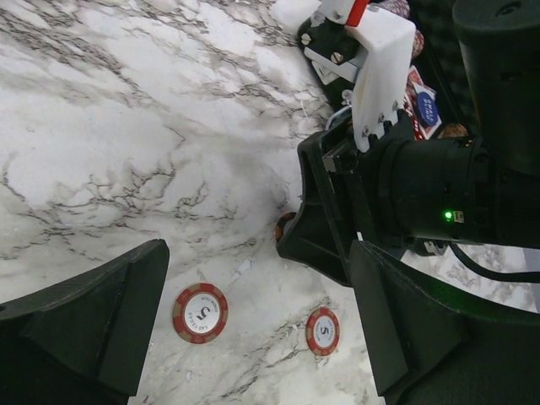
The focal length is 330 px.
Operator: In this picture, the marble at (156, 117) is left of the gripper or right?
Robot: The answer is left.
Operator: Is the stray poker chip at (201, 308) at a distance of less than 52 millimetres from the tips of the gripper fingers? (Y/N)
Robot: N
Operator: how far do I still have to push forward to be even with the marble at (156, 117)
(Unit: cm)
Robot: Roughly 11.8 centimetres.
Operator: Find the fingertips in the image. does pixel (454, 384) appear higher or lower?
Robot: Pixel (454, 384) is lower in the image.
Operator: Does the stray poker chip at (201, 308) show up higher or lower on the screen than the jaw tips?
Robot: The stray poker chip at (201, 308) is lower in the picture.
